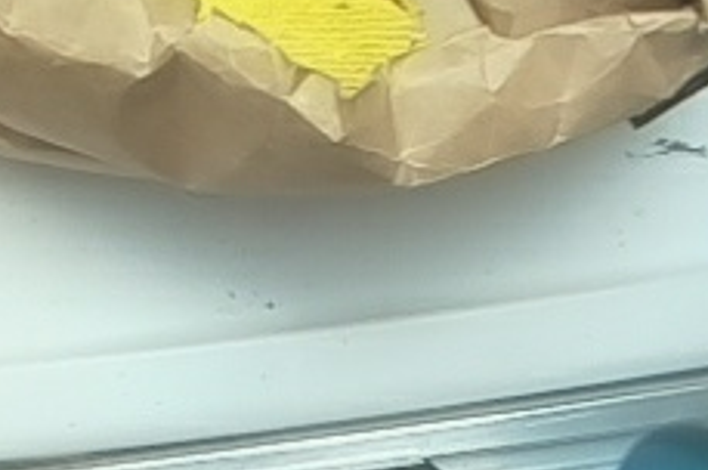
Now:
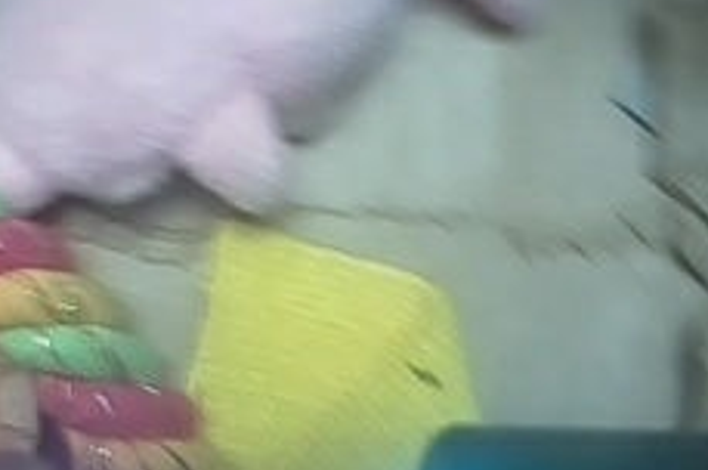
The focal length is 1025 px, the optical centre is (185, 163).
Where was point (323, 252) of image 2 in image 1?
out of view
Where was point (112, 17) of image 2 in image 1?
out of view
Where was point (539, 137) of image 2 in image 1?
out of view
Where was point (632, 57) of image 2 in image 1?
out of view
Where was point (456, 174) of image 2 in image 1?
out of view
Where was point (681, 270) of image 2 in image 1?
out of view
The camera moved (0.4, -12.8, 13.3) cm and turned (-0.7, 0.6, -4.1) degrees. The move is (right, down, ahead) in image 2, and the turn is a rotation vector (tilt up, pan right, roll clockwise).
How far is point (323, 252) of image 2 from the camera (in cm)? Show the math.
Same point in image 1: out of view, so can't triangulate
Depth: about 16.6 cm
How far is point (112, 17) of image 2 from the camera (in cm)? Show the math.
Same point in image 1: out of view, so can't triangulate
Depth: about 14.0 cm
